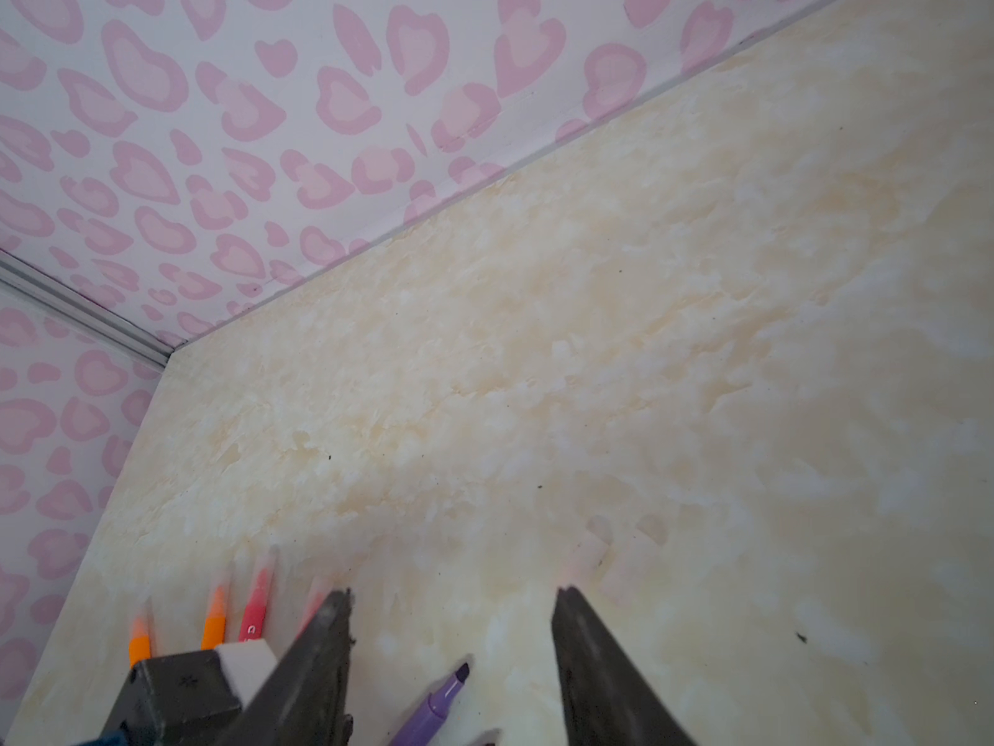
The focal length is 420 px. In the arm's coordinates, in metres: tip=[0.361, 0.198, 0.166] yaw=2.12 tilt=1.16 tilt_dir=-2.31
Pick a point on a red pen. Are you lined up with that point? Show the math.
Red pen: pixel (263, 568)
Spot straight below the gripper: (617, 651)
Gap right in the image ≈ -0.275 m
Gap up in the image ≈ 0.065 m
Image right, in the arm's axes = (cos(yaw), sin(yaw)) = (cos(2.12), sin(2.12)) = (-0.522, 0.853)
Image up, in the arm's axes = (-sin(yaw), cos(yaw)) = (-0.853, -0.522)
Move = gap right · image right + gap up · image up = -0.275 · (-0.522, 0.853) + 0.065 · (-0.853, -0.522) = (0.088, -0.269) m
Goal = tip + move = (0.361, 0.198) + (0.088, -0.269) = (0.449, -0.071) m
Distance to move = √(0.088² + (-0.269)²) = 0.283 m
Lined up (within 0.02 m)? 0.283 ≥ 0.02, so no
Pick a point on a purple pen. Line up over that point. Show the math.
Purple pen: pixel (429, 716)
Spot straight below the gripper: (617, 651)
Gap right in the image ≈ -0.101 m
Gap up in the image ≈ -0.025 m
Image right, in the arm's axes = (cos(yaw), sin(yaw)) = (cos(2.12), sin(2.12)) = (-0.522, 0.853)
Image up, in the arm's axes = (-sin(yaw), cos(yaw)) = (-0.853, -0.522)
Move = gap right · image right + gap up · image up = -0.101 · (-0.522, 0.853) + (-0.025) · (-0.853, -0.522) = (0.074, -0.073) m
Goal = tip + move = (0.361, 0.198) + (0.074, -0.073) = (0.435, 0.125) m
Distance to move = √(0.074² + (-0.073)²) = 0.104 m
Lined up before moving (within 0.02 m)? 0.104 ≥ 0.02, so no
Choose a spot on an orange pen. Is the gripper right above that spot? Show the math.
Orange pen: pixel (218, 599)
Spot straight below the gripper: (617, 651)
Gap right in the image ≈ -0.322 m
Gap up in the image ≈ 0.046 m
Image right, in the arm's axes = (cos(yaw), sin(yaw)) = (cos(2.12), sin(2.12)) = (-0.522, 0.853)
Image up, in the arm's axes = (-sin(yaw), cos(yaw)) = (-0.853, -0.522)
Move = gap right · image right + gap up · image up = -0.322 · (-0.522, 0.853) + 0.046 · (-0.853, -0.522) = (0.129, -0.299) m
Goal = tip + move = (0.361, 0.198) + (0.129, -0.299) = (0.490, -0.101) m
Distance to move = √(0.129² + (-0.299)²) = 0.326 m
Lined up (within 0.02 m)? 0.326 ≥ 0.02, so no
